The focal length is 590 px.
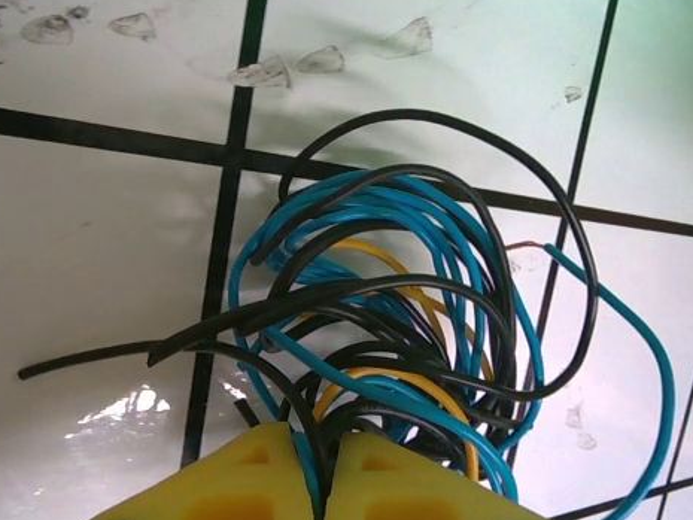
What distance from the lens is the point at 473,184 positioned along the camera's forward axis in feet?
0.468

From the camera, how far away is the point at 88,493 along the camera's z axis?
0.349 ft

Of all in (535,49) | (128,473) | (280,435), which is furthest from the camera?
(535,49)

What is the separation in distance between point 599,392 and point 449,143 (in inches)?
4.26

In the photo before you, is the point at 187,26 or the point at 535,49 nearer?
the point at 187,26

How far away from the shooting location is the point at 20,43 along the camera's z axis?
8.4 centimetres

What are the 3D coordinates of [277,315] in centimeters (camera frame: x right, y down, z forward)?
(-1.0, 0.8, 8.9)

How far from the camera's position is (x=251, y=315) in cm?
8.9

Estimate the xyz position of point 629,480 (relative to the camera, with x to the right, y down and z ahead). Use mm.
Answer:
(102, 80, 219)

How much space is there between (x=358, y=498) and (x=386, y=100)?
3.20 inches

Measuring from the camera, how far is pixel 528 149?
151mm

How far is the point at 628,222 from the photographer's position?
183 millimetres

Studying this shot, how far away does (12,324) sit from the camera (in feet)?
0.304

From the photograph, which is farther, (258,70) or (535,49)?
(535,49)

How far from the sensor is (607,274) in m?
0.182

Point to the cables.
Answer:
(397, 201)

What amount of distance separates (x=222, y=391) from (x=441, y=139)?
73 millimetres

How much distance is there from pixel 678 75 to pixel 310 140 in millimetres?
129
